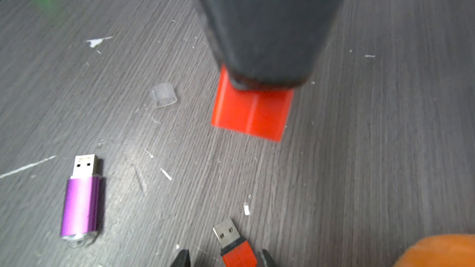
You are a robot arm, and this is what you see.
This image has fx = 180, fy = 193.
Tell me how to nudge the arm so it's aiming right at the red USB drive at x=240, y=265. Right: 0.7 centimetres / down: 0.5 centimetres
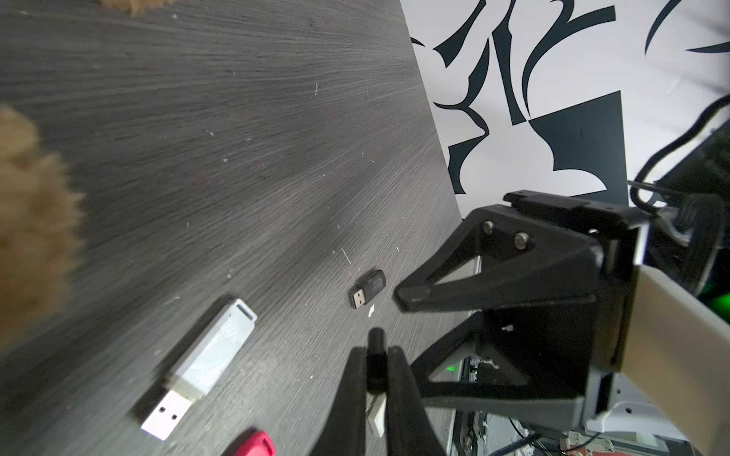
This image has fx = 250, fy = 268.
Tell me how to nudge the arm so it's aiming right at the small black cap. Right: 0.1 centimetres / up: 1.1 centimetres
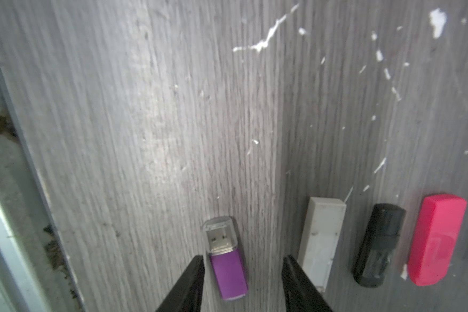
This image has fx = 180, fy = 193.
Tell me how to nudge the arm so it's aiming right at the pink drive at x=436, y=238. Right: 10.9 centimetres / up: 0.4 centimetres
